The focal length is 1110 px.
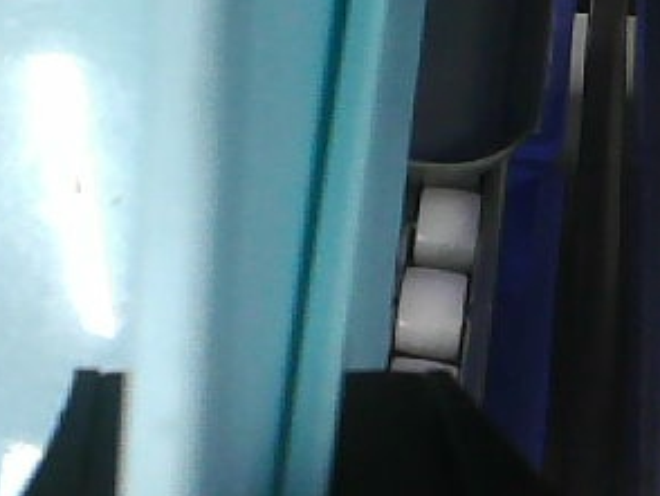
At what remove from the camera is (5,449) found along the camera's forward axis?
195 mm

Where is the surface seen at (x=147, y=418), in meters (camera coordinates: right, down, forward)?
(-0.012, 0.012, 0.077)

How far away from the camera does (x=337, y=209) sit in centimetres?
10.5

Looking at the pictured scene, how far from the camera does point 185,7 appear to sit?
7.5 cm

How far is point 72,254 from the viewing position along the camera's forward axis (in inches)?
7.44

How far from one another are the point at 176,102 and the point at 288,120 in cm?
2.0

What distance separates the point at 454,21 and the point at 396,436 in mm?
377

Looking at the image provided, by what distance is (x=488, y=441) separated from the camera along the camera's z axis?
9.4 centimetres

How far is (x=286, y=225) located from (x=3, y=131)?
4.12 inches

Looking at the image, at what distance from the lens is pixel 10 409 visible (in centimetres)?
19.4

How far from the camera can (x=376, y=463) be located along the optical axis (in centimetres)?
9.4

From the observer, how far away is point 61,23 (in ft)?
0.596

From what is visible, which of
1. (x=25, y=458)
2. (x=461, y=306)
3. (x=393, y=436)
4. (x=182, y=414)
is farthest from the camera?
(x=461, y=306)

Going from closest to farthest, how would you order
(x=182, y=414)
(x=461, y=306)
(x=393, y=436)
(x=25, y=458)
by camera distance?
(x=182, y=414) → (x=393, y=436) → (x=25, y=458) → (x=461, y=306)

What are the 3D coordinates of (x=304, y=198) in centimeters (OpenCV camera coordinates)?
(-0.2, -0.5, 10.3)

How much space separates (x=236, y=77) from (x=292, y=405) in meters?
0.032

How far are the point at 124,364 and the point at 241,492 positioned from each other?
111 millimetres

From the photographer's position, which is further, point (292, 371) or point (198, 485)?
point (292, 371)

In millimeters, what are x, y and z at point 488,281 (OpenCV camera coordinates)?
(58, 12, 419)

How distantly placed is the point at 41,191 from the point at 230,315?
114mm

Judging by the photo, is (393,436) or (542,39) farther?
(542,39)

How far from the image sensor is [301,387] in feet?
0.322

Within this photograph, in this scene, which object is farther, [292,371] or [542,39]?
[542,39]
